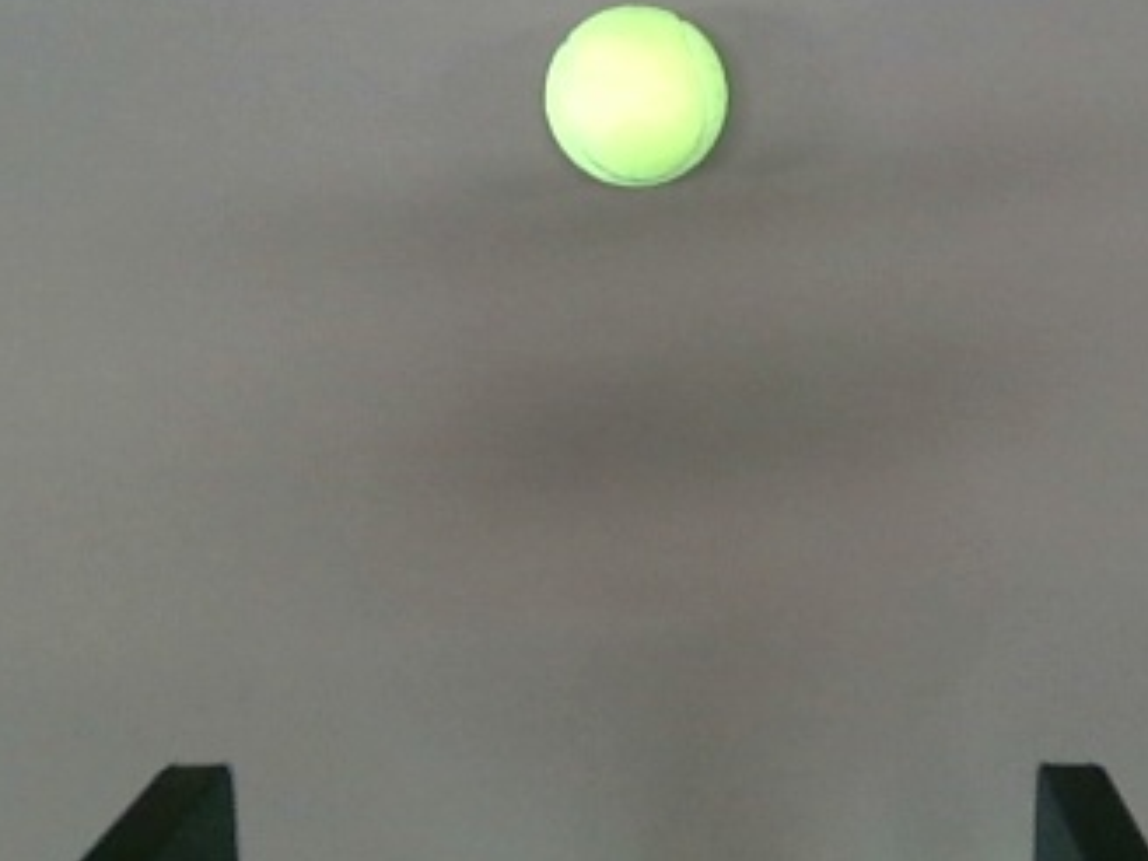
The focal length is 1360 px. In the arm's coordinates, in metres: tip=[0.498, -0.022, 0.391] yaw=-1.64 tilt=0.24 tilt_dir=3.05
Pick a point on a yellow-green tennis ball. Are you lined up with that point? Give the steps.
Yellow-green tennis ball: at (631, 92)
Going straight down, the gripper lands at: (699, 139)
Offset right in the picture ~ -0.022 m
Offset up in the picture ~ 0.019 m
Picture right, in the arm's axes = (cos(yaw), sin(yaw)) = (cos(-1.64), sin(-1.64)) = (-0.069, -0.998)
Picture up, in the arm's axes = (-sin(yaw), cos(yaw)) = (0.998, -0.069)
Move = offset right * picture right + offset up * picture up = -0.022 * (-0.069, -0.998) + 0.019 * (0.998, -0.069) = (0.020, 0.021) m
New position = tip + move = (0.498, -0.022) + (0.020, 0.021) = (0.518, -0.001) m
Length of the move = sqrt(0.020**2 + 0.021**2) = 0.029 m
Lined up (within 0.02 m)? 0.029 >= 0.02, so no
